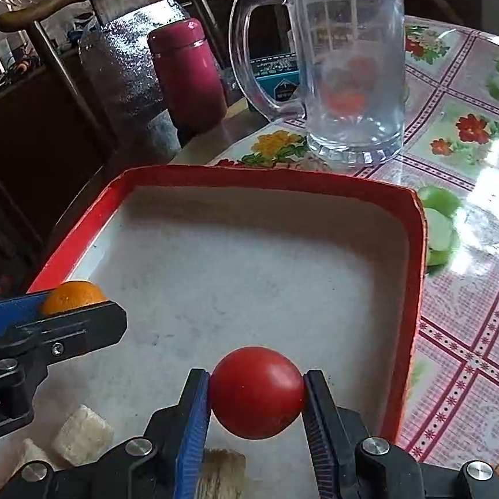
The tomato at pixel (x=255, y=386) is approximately 3.1 cm in width.
